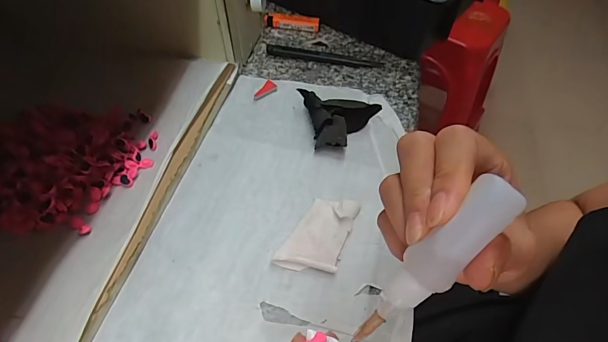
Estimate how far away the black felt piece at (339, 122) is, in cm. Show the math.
Edges: (296, 89), (381, 106)
Actual span ≈ 9.4 cm
Span in the image = sqrt((381 - 296)^2 + (106 - 89)^2) = 87 px
Focal length ≈ 380 px
Distance = focal length * actual span / span in the image = 380 * 9.4 / 87 = 41.1 cm
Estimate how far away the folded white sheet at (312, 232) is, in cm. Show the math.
Edges: (326, 200), (299, 271)
Actual span ≈ 6.7 cm
Span in the image = sqrt((326 - 299)^2 + (271 - 200)^2) = 76 px
Distance = focal length * actual span / span in the image = 380 * 6.7 / 76 = 33.5 cm
